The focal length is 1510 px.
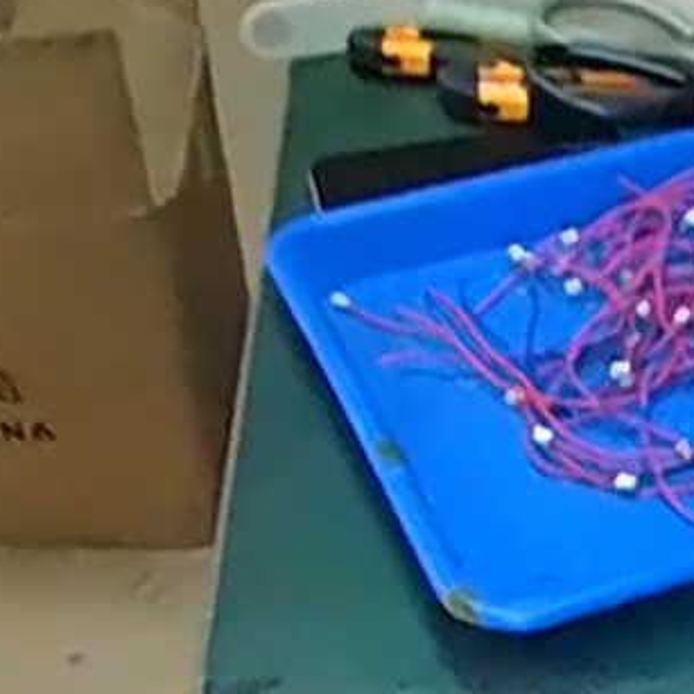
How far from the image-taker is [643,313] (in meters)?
0.612

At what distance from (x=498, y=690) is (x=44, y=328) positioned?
3.259 ft

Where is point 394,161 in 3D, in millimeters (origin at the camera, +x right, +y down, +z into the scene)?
(23, -86, 727)

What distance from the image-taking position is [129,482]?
1.533 meters

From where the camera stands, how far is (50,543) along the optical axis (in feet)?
5.264

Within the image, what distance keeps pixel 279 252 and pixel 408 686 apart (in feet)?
0.737

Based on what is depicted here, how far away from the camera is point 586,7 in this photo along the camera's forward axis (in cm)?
78.2

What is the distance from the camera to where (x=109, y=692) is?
1.485 meters

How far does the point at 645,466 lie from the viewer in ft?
1.802

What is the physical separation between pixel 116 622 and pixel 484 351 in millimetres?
982

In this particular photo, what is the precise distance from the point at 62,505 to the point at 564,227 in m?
0.987

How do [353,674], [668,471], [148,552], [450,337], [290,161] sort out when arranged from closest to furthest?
1. [353,674]
2. [668,471]
3. [450,337]
4. [290,161]
5. [148,552]

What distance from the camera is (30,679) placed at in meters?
1.487

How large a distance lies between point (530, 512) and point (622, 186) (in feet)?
0.651

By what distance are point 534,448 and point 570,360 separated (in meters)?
0.055

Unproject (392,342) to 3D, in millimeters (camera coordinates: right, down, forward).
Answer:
(19, -2, 627)

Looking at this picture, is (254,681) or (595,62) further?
(595,62)

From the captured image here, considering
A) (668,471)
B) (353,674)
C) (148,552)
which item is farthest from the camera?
(148,552)

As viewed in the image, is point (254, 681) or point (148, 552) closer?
point (254, 681)

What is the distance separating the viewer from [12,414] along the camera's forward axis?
146.5 cm

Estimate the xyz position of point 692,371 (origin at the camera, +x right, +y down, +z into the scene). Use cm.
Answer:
(13.6, 0.9, 58.8)

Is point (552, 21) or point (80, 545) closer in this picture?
point (552, 21)

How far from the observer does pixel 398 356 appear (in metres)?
0.598
